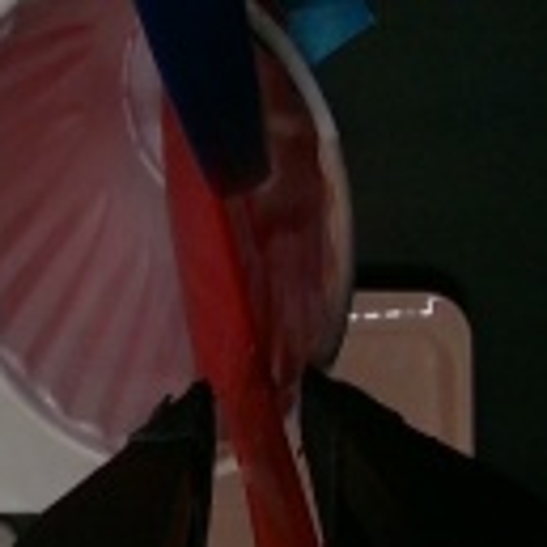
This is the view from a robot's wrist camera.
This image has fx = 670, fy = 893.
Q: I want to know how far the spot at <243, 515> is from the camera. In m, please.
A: around 0.32 meters
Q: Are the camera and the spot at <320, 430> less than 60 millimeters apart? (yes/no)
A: no
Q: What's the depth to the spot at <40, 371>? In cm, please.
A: around 16 centimeters
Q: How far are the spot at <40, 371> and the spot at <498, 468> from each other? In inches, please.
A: around 9 inches
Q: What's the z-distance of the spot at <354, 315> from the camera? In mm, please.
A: around 282 millimeters
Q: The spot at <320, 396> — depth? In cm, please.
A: around 13 centimeters
